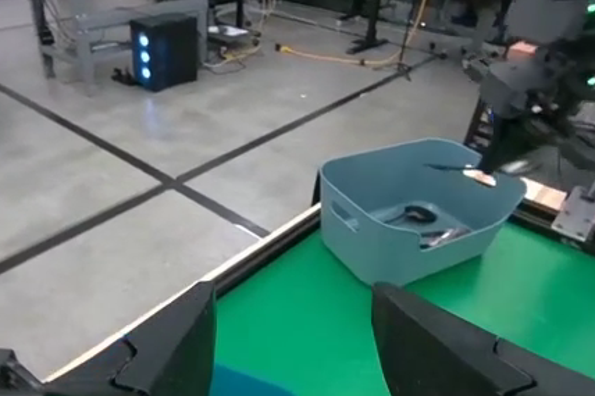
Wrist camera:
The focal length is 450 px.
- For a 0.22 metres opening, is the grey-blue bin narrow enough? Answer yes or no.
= no
